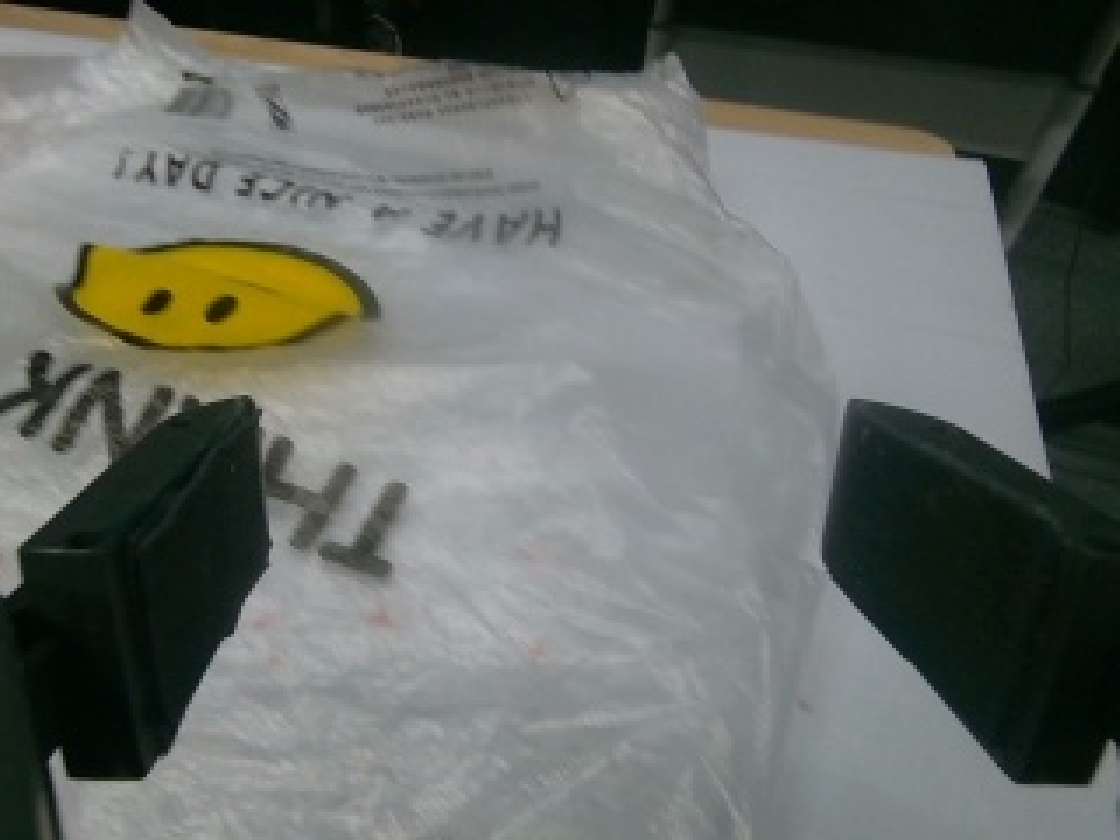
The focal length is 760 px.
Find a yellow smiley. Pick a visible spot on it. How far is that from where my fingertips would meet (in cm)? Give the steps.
Where the fingertips would meet: pixel (545, 464), depth: about 11.2 cm
Yellow smiley: pixel (208, 292), depth: about 25.9 cm
Forward = object depth - fingertip depth = 25.9 - 11.2 = 14.7 cm
Right of the fingertips: about -10.3 cm
Down from the fingertips: about -5.0 cm
Distance = sqrt(forward^2 + right^2 + down^2) = sqrt(14.7^2 + (-10.3)^2 + (-5.0)^2) = 18.6 cm
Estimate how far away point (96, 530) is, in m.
0.067
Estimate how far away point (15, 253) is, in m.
0.290
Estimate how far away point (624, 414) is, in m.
0.209
